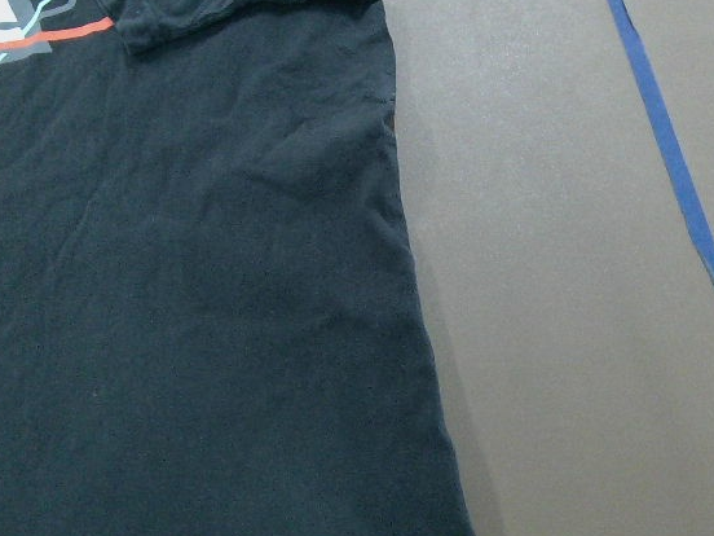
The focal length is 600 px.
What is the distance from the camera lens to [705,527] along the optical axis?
0.792 feet

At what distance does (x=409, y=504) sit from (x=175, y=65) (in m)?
0.280

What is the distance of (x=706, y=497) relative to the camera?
0.245 m

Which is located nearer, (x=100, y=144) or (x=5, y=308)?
(x=5, y=308)

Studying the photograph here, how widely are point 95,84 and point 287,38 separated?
0.396 ft

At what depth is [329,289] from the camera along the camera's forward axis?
0.300 metres

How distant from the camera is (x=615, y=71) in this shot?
31.3 cm

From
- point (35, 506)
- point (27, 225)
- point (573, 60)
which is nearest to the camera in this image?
point (35, 506)

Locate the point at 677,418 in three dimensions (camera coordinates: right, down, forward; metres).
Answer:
(0.139, 0.066, 0.256)

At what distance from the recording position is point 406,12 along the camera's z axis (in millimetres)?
351

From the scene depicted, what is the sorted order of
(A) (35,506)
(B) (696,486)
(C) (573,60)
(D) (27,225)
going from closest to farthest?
(B) (696,486), (A) (35,506), (C) (573,60), (D) (27,225)

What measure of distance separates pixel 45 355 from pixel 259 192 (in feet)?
0.456

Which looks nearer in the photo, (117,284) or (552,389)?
(552,389)

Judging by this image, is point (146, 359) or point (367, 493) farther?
point (146, 359)

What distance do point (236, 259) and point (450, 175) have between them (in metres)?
0.121

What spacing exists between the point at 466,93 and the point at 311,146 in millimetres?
90

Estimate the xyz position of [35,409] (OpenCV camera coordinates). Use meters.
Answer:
(-0.162, 0.071, 0.308)

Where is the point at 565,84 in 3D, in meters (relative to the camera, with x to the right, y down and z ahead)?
(0.112, -0.098, 0.316)

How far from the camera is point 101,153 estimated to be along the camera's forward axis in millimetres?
351

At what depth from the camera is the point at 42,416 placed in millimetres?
306

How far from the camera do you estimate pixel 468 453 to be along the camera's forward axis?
267 mm

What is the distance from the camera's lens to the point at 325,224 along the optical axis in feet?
1.024

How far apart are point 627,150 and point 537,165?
4.5 cm
